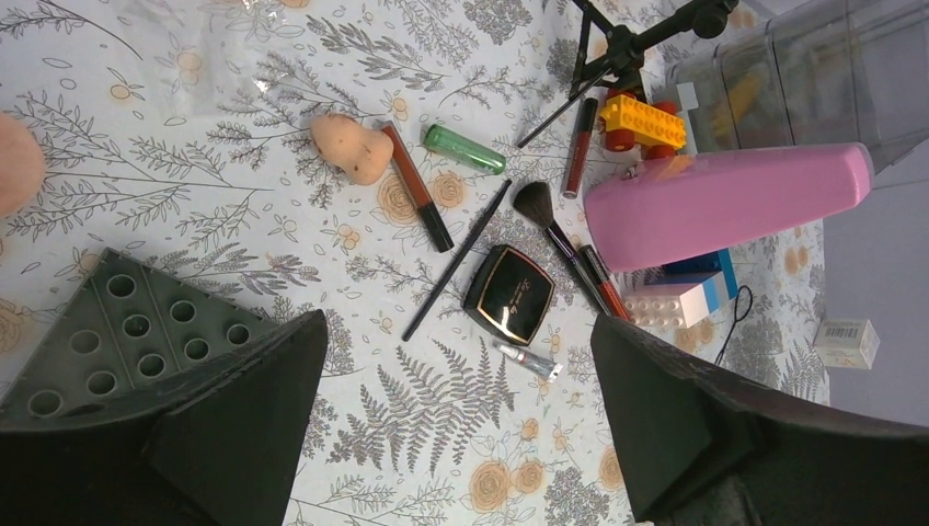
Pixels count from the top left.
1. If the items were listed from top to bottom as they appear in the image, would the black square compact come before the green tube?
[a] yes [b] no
[b] no
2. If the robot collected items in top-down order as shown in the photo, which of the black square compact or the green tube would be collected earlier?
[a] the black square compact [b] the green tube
[b] the green tube
